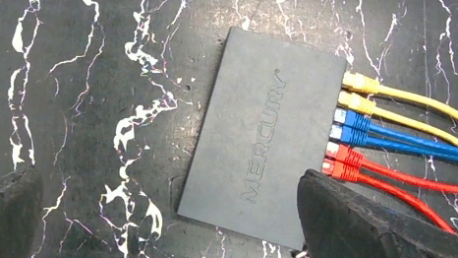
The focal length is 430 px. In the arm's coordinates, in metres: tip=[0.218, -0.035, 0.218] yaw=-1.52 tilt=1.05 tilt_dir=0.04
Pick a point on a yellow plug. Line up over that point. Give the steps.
Yellow plug: at (359, 83)
Spot straight below the gripper: (167, 191)
Error right in the image ~ 0.159 m
Error up in the image ~ 0.088 m
Image right, in the arm's axes = (cos(yaw), sin(yaw)) = (cos(-1.52), sin(-1.52)) = (0.051, -0.999)
Image up, in the arm's axes = (-sin(yaw), cos(yaw)) = (0.999, 0.051)
Move = error right * image right + error up * image up = 0.159 * (0.051, -0.999) + 0.088 * (0.999, 0.051) = (0.096, -0.154) m
Target = tip + move = (0.218, -0.035) + (0.096, -0.154) = (0.314, -0.189) m
Distance to move = sqrt(0.096**2 + (-0.154)**2) = 0.181 m
Already lined up (within 0.02 m)? 0.181 >= 0.02, so no
